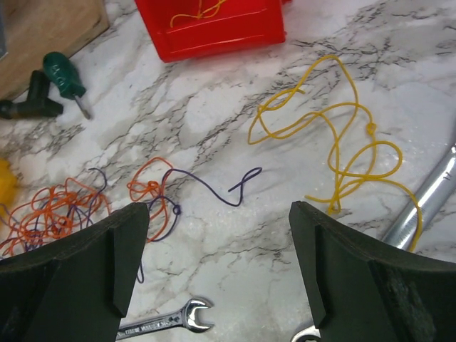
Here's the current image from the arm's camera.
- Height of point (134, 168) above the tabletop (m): 0.000
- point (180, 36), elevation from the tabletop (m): 0.040
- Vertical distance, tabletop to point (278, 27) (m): 0.036
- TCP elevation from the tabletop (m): 0.097
